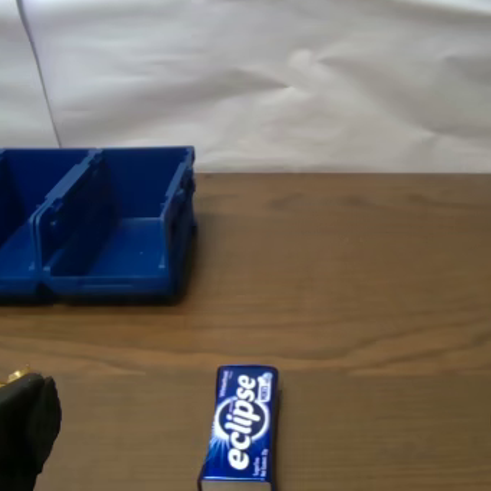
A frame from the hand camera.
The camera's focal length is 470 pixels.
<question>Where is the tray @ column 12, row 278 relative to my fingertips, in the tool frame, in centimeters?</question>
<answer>left 21 cm, down 13 cm, forward 23 cm</answer>
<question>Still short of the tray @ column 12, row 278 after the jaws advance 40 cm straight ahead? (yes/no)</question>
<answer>no</answer>
